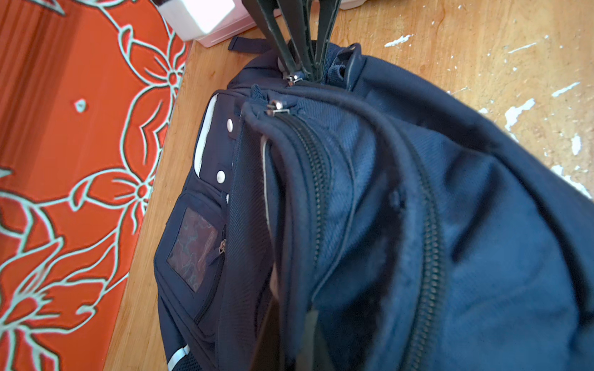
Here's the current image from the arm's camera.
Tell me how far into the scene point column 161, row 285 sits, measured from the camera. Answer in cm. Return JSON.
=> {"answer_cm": 30.6}
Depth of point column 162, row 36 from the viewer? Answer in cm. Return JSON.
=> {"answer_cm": 46.5}
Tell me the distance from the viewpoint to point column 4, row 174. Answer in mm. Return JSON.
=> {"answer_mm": 324}
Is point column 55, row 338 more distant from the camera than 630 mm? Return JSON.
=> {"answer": false}
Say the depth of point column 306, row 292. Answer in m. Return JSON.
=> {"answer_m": 0.079}
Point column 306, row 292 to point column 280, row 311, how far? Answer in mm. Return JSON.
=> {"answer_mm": 11}
